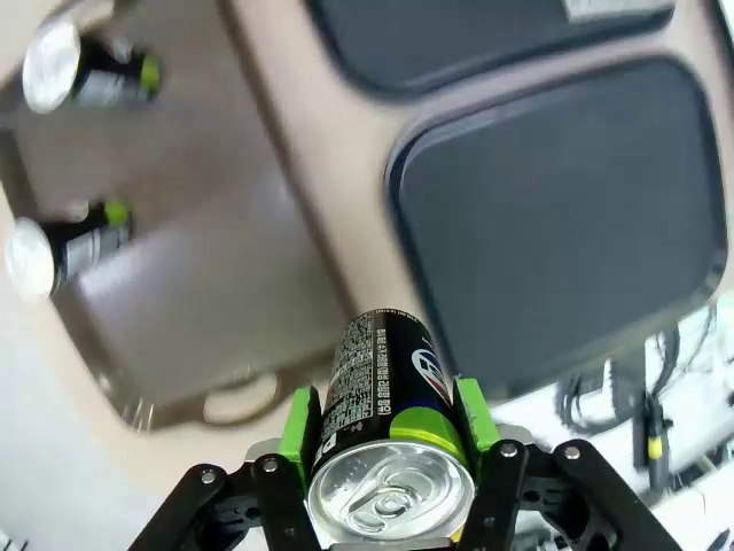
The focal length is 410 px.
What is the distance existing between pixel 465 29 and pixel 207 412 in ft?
1.368

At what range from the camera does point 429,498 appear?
0.349ft

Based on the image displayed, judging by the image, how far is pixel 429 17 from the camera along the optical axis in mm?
272

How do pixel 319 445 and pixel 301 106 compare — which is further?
pixel 301 106

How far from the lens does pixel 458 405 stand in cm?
13.2

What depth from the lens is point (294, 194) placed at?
12.61 inches

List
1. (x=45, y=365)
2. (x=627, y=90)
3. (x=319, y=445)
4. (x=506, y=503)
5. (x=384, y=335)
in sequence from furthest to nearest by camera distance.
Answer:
(x=45, y=365)
(x=627, y=90)
(x=384, y=335)
(x=319, y=445)
(x=506, y=503)

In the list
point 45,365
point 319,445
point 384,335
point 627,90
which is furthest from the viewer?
point 45,365

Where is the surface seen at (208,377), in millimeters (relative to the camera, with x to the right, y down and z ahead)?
(-164, 79, 379)

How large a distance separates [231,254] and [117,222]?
0.103m

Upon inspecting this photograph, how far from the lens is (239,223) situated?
12.84 inches

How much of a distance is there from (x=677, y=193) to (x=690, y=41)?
166 mm

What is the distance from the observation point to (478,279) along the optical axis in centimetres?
35.5

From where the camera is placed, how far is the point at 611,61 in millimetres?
283

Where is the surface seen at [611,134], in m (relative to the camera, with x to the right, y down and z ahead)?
(0.211, -0.144, 0.309)

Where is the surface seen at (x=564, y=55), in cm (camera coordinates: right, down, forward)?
(16.0, -20.3, 28.3)

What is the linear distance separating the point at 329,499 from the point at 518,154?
0.303 meters

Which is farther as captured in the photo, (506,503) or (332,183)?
(332,183)

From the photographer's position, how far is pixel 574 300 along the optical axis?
36.7 centimetres

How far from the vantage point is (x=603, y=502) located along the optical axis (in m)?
0.077

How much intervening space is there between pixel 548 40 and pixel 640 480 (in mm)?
846

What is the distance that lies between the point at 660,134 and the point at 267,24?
0.362m

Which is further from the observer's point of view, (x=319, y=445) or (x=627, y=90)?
(x=627, y=90)
